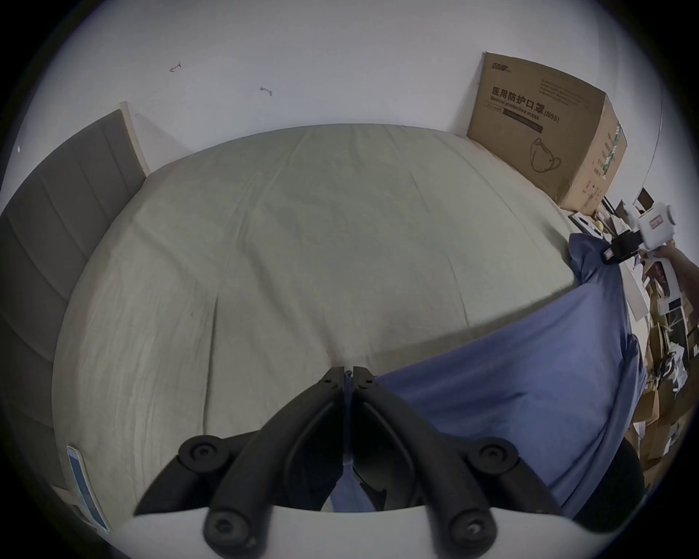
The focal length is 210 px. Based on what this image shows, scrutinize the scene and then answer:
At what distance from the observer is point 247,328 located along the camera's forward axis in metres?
0.18

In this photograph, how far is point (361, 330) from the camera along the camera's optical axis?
0.602 ft

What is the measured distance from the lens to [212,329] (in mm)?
175

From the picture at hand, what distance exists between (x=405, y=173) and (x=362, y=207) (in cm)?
16.9

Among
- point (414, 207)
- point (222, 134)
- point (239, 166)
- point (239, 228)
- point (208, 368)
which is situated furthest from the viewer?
point (222, 134)

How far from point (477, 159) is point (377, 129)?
0.36m

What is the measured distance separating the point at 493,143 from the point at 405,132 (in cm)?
44.7

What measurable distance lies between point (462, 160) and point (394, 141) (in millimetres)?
207

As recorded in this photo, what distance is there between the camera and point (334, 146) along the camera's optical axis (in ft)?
1.51

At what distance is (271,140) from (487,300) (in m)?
0.70

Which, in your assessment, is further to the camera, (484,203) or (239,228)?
(484,203)

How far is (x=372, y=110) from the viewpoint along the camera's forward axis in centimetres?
65.1

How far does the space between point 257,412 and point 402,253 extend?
22.2cm

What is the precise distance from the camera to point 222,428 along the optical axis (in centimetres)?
12.3

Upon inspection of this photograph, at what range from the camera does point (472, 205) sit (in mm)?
323

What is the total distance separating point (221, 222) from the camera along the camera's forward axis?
0.27 metres

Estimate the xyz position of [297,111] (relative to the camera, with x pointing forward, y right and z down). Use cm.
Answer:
(59.6, -19.9, -64.1)

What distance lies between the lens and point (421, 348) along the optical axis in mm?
174

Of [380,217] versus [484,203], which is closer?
[380,217]

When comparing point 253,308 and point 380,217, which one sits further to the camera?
point 380,217

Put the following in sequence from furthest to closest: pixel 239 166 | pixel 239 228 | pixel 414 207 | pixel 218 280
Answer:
pixel 239 166
pixel 414 207
pixel 239 228
pixel 218 280

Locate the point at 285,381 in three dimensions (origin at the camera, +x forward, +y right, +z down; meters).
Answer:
(0.154, -0.054, 0.084)

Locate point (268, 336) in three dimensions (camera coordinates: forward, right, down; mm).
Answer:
(176, -74, 52)
